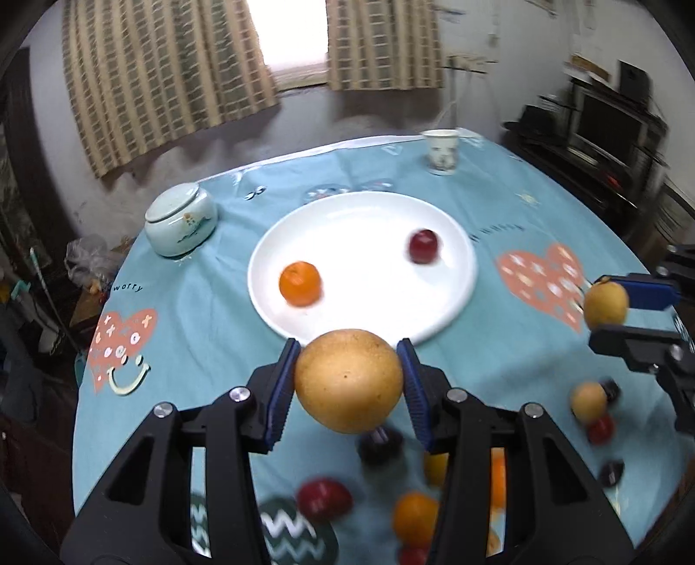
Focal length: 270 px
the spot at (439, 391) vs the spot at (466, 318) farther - The spot at (466, 318)
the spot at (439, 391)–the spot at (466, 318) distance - 19 centimeters
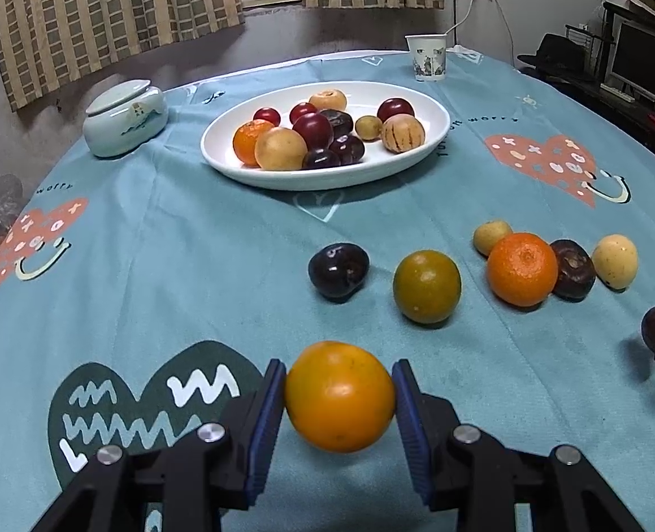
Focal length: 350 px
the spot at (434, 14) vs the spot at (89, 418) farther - The spot at (434, 14)
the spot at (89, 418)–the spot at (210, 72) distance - 115 centimeters
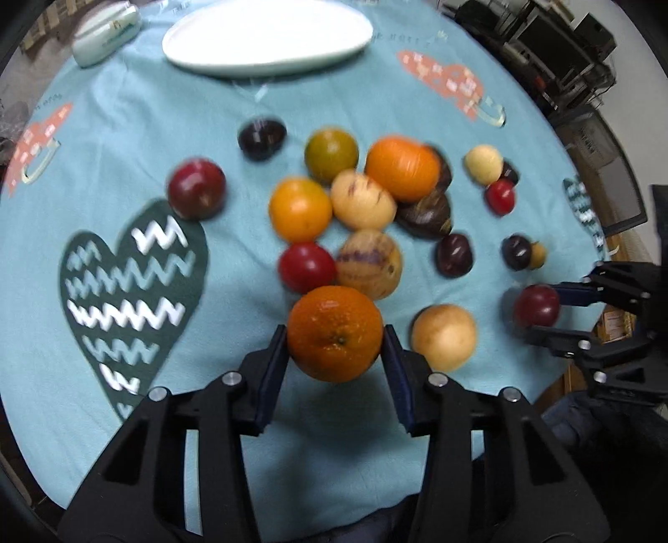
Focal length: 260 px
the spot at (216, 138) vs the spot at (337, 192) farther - The spot at (216, 138)
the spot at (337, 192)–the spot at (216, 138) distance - 11 centimeters
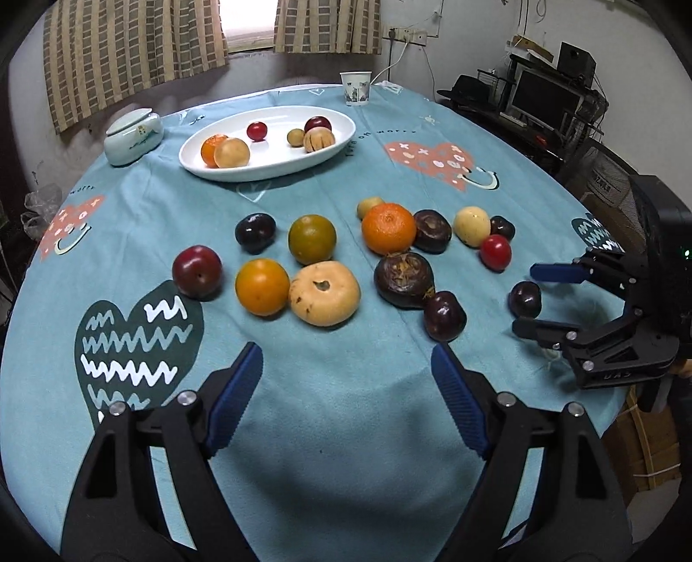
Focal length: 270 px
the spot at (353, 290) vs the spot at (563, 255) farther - The spot at (563, 255)
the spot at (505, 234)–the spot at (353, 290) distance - 18 centimeters
